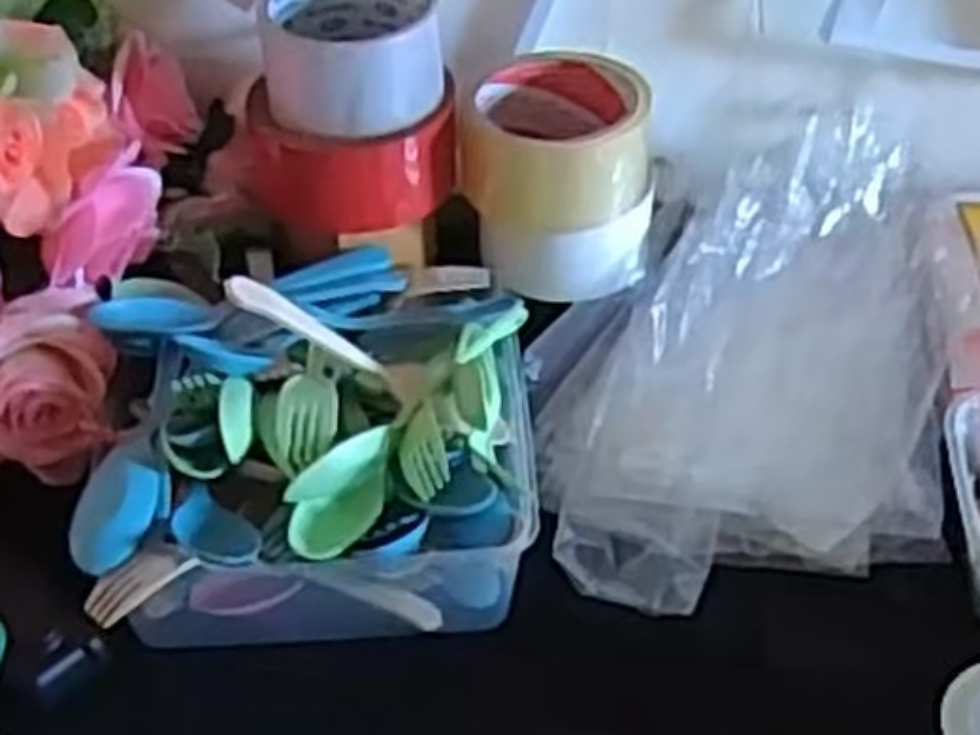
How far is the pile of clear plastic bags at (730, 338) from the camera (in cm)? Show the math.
Opposite edges: (822, 110), (822, 572)
Actual size ≈ 22.7 cm
Size in pixels = 572 - 110 = 462 px
Focal length ≈ 1350 px
Distance = focal length × actual size / size in pixels = 1350 × 22.7 / 462 = 66.3 cm
